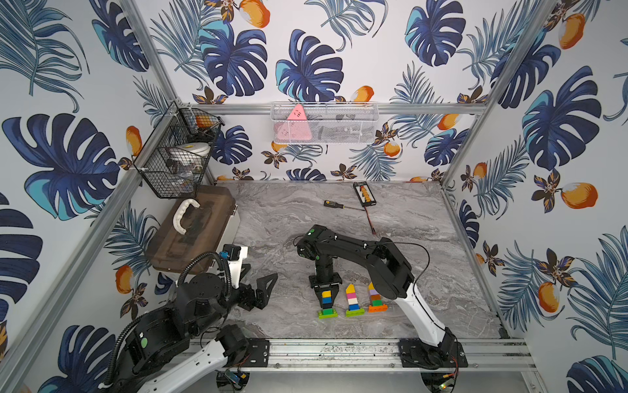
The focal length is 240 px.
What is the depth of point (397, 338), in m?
0.795
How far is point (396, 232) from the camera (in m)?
1.049
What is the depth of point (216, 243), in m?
0.848
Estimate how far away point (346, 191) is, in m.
1.205
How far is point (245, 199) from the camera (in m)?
1.164
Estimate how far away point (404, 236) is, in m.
1.037
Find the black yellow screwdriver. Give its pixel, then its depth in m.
(326, 202), 1.117 m
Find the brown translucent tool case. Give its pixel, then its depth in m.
(196, 225), 0.841 m
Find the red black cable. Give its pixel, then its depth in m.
(367, 212), 1.111 m
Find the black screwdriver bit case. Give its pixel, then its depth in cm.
(366, 197), 114.8 cm
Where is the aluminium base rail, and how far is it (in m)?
(316, 353), 0.772 m
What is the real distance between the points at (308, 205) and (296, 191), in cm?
11.1
